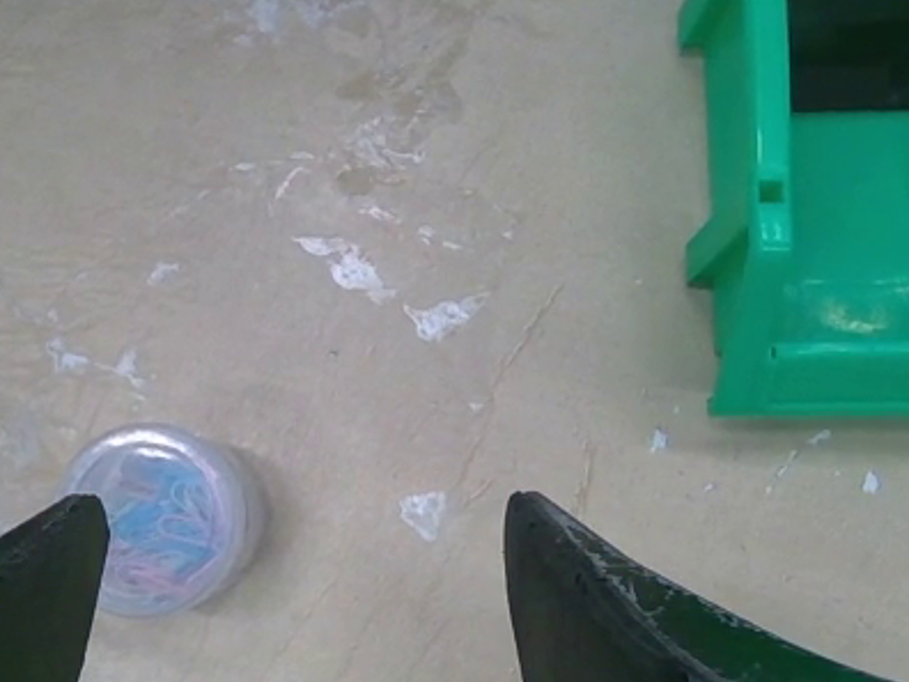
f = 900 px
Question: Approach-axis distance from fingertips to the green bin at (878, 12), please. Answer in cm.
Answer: 23.1

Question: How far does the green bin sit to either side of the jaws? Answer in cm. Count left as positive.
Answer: -20.4

